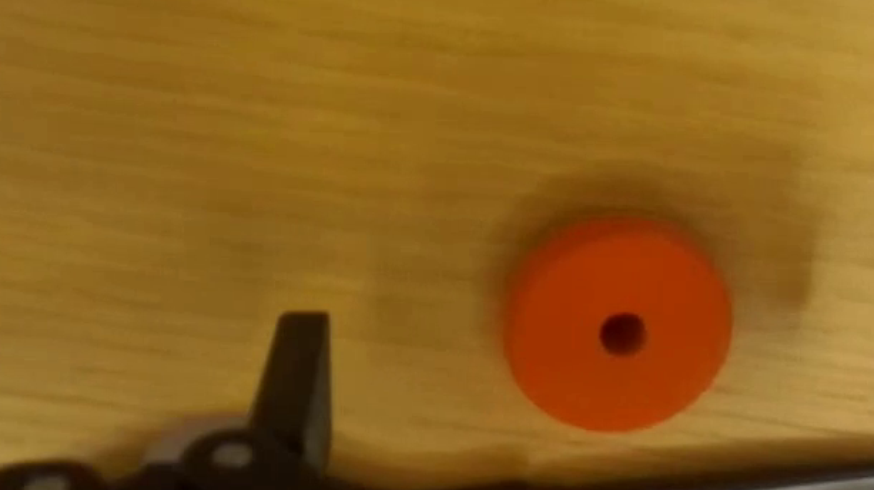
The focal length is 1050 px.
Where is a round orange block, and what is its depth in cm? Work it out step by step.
Pixel: (618, 319)
Endpoints: (504, 324), (732, 324)
Apparent span = 732 - 504 = 228 px
Actual span ~ 3.6 cm
Distance from the camera = focal length * actual span / apparent span = 1050 * 3.6 / 228 = 16.6 cm
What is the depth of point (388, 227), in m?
0.169
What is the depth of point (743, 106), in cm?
16.3
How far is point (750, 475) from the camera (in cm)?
18.8
